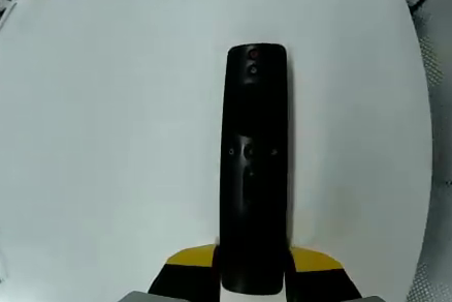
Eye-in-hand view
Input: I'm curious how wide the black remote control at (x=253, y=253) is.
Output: The black remote control at (x=253, y=253): about 3.4 centimeters.
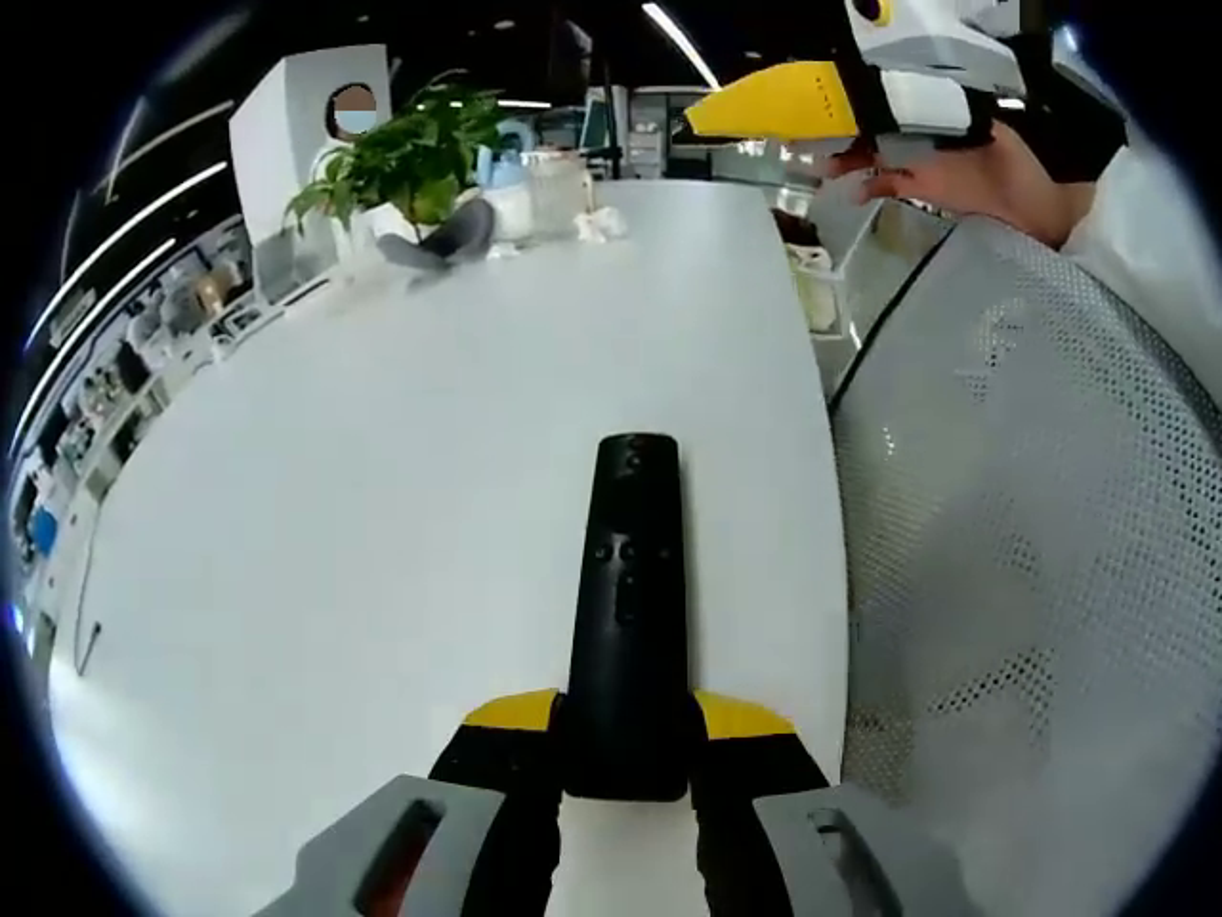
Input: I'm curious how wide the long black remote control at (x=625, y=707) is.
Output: The long black remote control at (x=625, y=707): about 3.3 centimeters.
